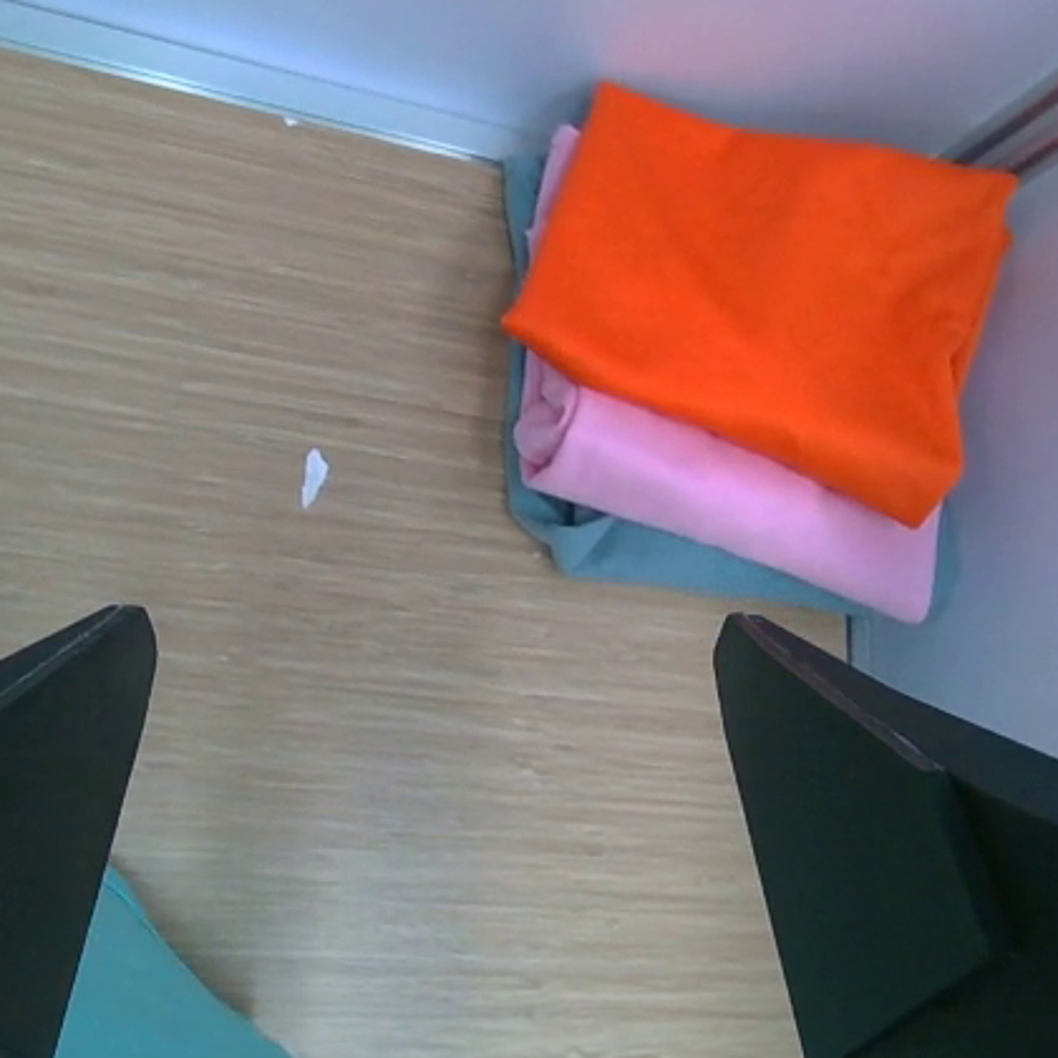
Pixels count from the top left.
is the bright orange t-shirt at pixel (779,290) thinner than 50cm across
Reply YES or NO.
YES

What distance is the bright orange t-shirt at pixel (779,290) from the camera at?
It's roughly 45.4cm from the lens.

